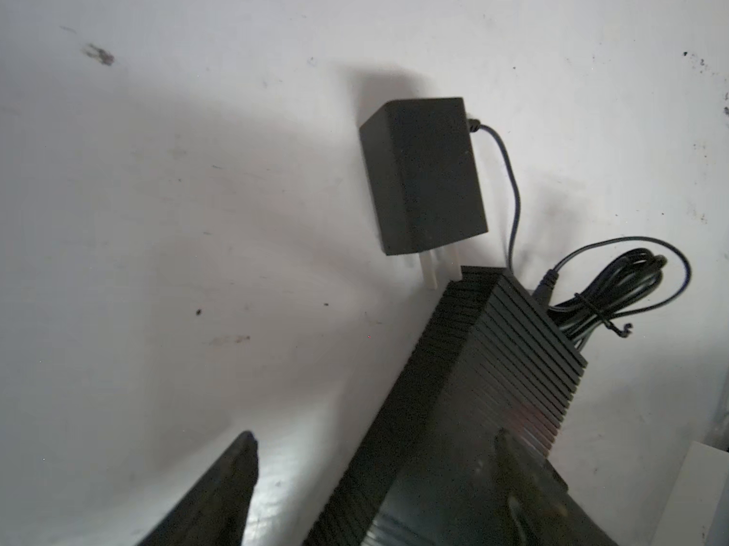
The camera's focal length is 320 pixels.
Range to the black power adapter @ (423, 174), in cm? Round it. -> Approximately 11 cm.
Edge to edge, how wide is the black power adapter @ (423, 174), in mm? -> Approximately 41 mm.
